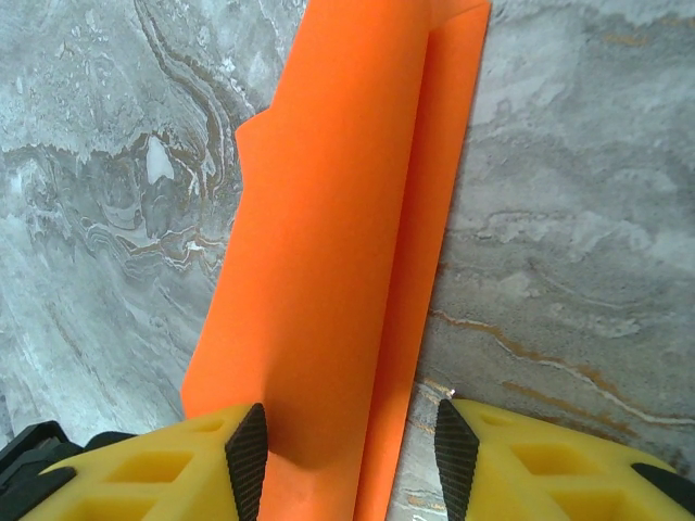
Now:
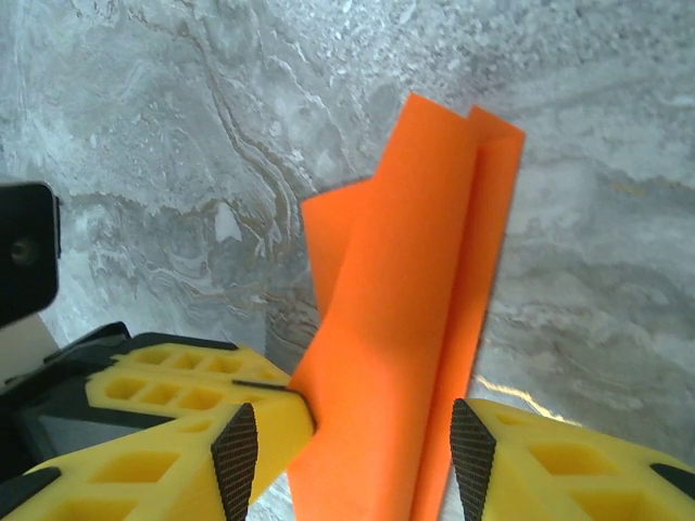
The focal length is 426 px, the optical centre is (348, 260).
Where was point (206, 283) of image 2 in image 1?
[142, 235]
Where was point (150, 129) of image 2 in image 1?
[74, 61]
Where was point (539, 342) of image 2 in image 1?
[509, 260]
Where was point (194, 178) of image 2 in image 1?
[123, 112]
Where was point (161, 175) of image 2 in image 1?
[89, 114]
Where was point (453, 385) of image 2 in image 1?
[407, 326]
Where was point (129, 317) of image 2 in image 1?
[69, 283]
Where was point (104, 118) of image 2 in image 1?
[28, 55]
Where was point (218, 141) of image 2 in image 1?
[144, 62]
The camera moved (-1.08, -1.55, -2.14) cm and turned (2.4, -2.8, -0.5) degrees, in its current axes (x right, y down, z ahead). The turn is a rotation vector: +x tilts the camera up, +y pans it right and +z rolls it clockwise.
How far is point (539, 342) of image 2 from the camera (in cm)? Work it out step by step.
In image 1: (509, 260)
Lens distortion: small
Corrected for the turn = (509, 260) rotated by (-2.4, 2.8, 0.5) degrees = (533, 280)
Disparity in y = 280 - 342 = -62 px
Pixels from centre = 280 - 260 = 20 px
Depth = (focal length · move down - pixels from centre · move ahead) / disparity = (426 · (-1.55) - 20 · (-2.14)) / (-62) = (-660.3 - (-42.8)) / (-62) = -617.5 / (-62) = 10.0 cm
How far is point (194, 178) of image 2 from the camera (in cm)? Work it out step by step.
In image 1: (123, 112)
Lens distortion: small
Corrected for the turn = (123, 112) rotated by (-2.4, 2.8, 0.5) degrees = (153, 133)
Disparity in y = 133 - 178 = -45 px
Pixels from centre = 133 - 260 = -127 px
Depth = (focal length · move down - pixels from centre · move ahead) / disparity = (426 · (-1.55) - (-127) · (-2.14)) / (-45) = (-660.3 - 271.78) / (-45) = -932.08 / (-45) = 20.7 cm
